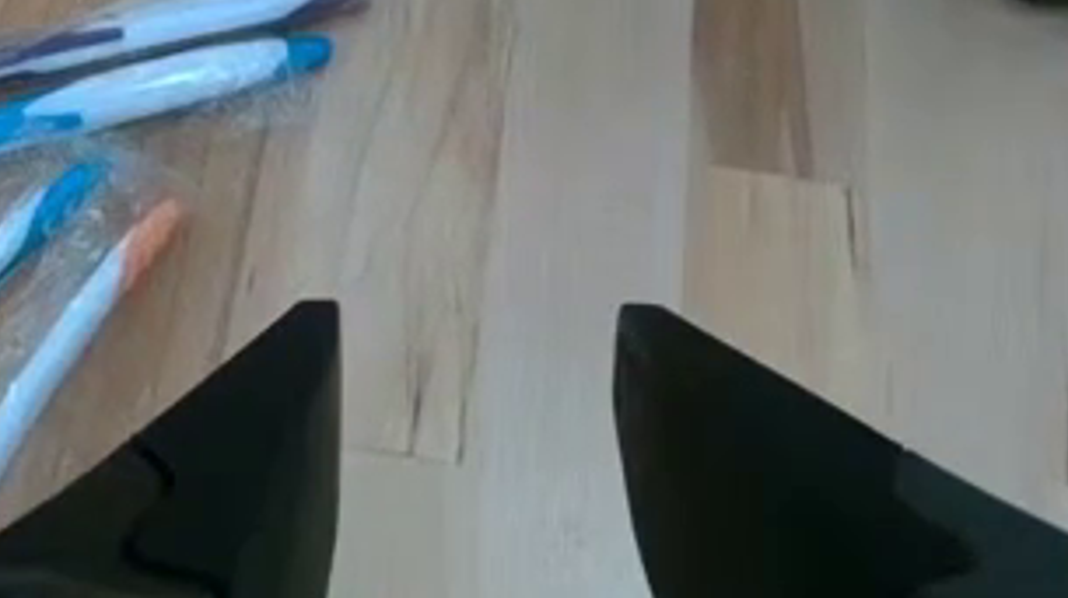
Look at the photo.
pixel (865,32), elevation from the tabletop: 0.0 centimetres.
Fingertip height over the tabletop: 13.3 centimetres.
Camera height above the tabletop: 23.9 centimetres.
